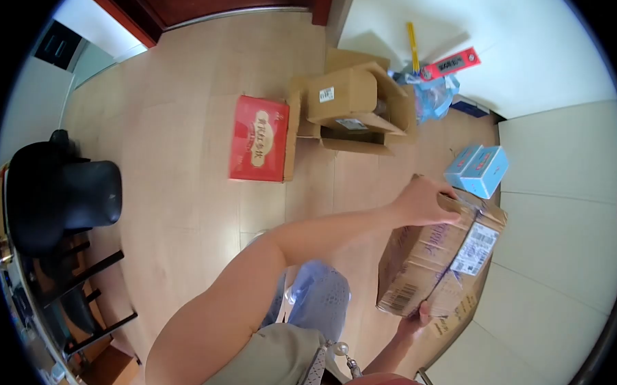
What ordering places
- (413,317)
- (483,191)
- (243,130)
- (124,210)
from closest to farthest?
(413,317), (243,130), (483,191), (124,210)

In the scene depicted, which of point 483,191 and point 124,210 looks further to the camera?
point 124,210

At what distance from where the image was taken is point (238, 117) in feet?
1.854

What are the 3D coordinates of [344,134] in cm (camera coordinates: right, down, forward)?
(15.2, -24.5, 86.2)

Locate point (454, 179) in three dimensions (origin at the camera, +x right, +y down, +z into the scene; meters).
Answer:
(0.672, -0.068, 0.806)

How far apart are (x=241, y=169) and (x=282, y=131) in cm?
17.8

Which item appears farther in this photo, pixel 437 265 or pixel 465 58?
pixel 465 58

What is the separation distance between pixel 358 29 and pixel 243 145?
51.7cm

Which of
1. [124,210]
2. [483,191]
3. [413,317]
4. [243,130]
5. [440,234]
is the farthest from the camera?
[124,210]

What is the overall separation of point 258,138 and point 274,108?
112 mm

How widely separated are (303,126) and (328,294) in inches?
21.50

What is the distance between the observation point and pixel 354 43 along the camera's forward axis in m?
0.580

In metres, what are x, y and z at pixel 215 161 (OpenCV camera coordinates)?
(-0.405, -0.139, 0.850)

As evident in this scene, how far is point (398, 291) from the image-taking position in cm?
34.8

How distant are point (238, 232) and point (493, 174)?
1158 millimetres

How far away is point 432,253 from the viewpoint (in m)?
0.311

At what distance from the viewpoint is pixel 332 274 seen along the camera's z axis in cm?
51.6

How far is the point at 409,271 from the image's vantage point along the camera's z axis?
13.14 inches

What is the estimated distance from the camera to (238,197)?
86.1 centimetres

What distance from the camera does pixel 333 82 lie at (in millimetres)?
580

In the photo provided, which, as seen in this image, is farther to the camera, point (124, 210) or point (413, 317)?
point (124, 210)

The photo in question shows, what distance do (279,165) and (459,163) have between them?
0.835 metres

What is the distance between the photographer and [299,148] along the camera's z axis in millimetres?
860
